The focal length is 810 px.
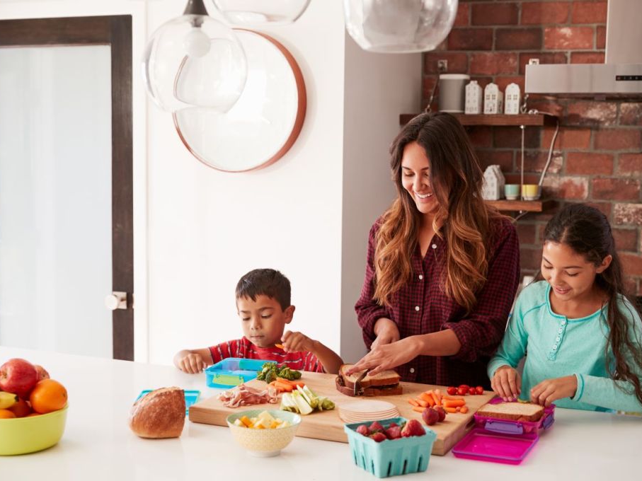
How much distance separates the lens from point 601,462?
156 cm

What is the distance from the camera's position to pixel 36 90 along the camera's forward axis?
3572mm

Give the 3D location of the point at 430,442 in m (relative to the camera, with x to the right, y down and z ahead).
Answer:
(0.20, 0.37, 1.48)

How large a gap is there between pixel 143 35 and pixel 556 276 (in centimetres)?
207

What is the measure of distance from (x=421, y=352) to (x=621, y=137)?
1831mm

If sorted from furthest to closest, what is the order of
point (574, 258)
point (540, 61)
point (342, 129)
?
1. point (540, 61)
2. point (342, 129)
3. point (574, 258)

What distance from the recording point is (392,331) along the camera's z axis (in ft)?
7.15

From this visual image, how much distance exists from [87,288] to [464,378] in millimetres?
1960

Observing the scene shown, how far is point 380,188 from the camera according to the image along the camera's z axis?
3404 mm

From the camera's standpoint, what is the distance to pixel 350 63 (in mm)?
2968

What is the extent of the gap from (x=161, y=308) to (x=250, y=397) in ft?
5.30

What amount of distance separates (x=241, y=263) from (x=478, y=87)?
125 cm

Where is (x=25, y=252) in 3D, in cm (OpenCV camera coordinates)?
(-132, 6, 365)

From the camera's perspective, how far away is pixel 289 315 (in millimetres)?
2347

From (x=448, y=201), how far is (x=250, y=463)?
3.09 ft

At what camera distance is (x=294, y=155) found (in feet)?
9.94

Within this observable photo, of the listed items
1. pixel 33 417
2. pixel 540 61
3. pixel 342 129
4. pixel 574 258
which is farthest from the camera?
pixel 540 61

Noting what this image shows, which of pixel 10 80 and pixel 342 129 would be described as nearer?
pixel 342 129

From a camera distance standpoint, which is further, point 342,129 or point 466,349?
point 342,129

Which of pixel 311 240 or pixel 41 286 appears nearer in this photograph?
pixel 311 240

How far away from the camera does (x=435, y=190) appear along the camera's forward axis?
2126 mm

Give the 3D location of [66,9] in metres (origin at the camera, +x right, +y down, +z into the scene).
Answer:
(-1.07, -0.97, 3.43)

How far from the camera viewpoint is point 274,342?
233 centimetres
